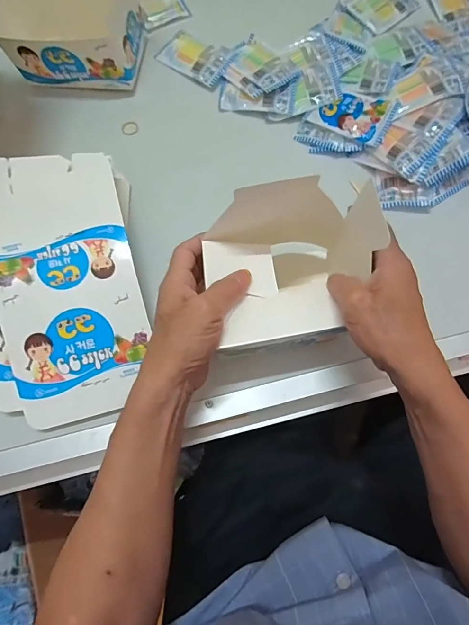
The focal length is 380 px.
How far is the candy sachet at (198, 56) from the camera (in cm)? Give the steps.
Edge pixels: (161, 48), (221, 78)
Physical size ≈ 9.0 cm
Size in the image = √((221 − 161)² + (78 − 48)²) = 67 px
Depth = focal length × physical size ÷ size in the image = 380 × 9.0 ÷ 67 = 51.0 cm
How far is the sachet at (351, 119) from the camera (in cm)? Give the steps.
Edge pixels: (310, 112), (390, 122)
Physical size ≈ 10.1 cm
Size in the image = √((390 − 310)² + (122 − 112)²) = 81 px
Depth = focal length × physical size ÷ size in the image = 380 × 10.1 ÷ 81 = 47.4 cm
